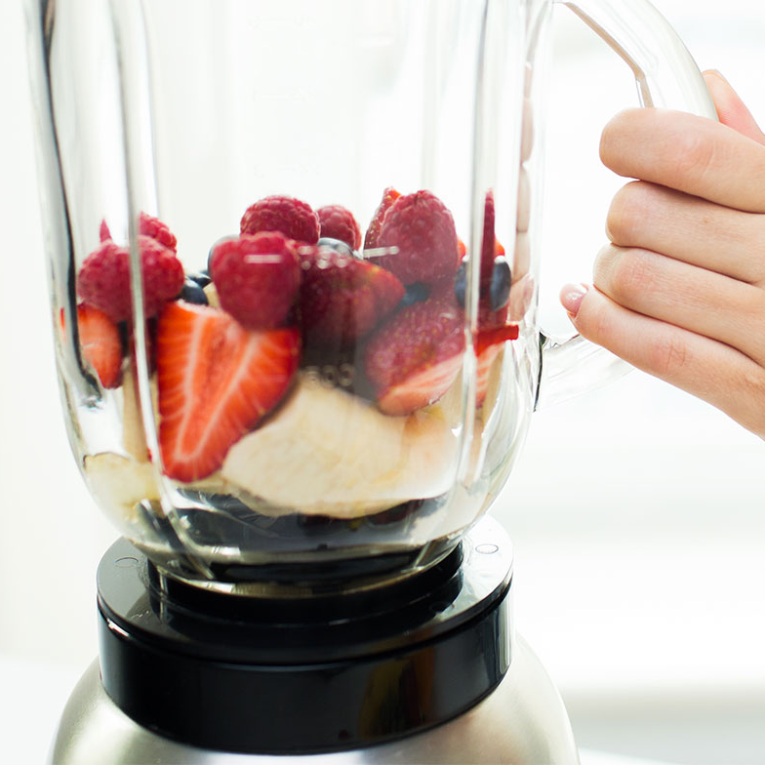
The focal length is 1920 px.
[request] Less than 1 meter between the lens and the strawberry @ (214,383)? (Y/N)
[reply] Y
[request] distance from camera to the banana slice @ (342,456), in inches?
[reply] 19.2 inches
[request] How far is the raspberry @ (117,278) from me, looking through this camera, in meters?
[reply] 0.505 meters
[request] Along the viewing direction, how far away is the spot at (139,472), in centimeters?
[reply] 51.3 centimeters
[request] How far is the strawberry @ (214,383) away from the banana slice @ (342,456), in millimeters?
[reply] 37 millimeters
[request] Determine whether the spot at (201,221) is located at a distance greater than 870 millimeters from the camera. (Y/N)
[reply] N
